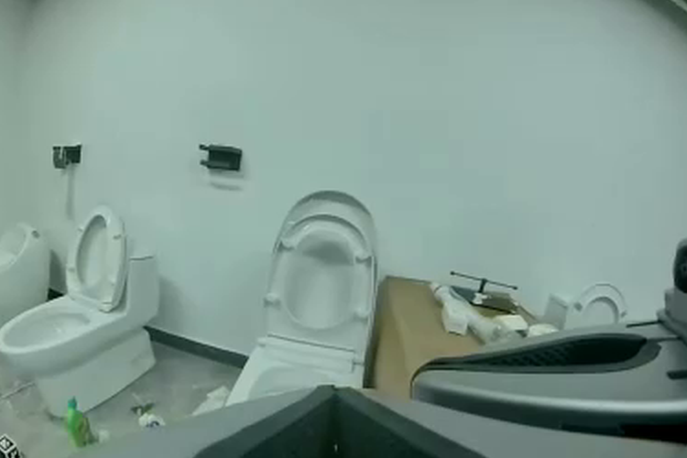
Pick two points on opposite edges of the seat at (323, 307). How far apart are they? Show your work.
Actual span: about 37.5 cm
Edges: (265, 291), (373, 322)
Span in the image = sqrt((373 - 265)^2 + (322 - 291)^2) = 112 px
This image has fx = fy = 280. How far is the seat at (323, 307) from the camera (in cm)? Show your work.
Distance = focal length * actual span / span in the image = 280 * 37.5 / 112 = 93.8 cm
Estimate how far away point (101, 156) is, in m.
1.310
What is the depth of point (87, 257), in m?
1.050
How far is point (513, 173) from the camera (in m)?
1.031
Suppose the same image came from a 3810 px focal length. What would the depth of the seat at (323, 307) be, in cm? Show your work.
Distance = focal length * actual span / span in the image = 3810 * 37.5 / 112 = 1275.7 cm
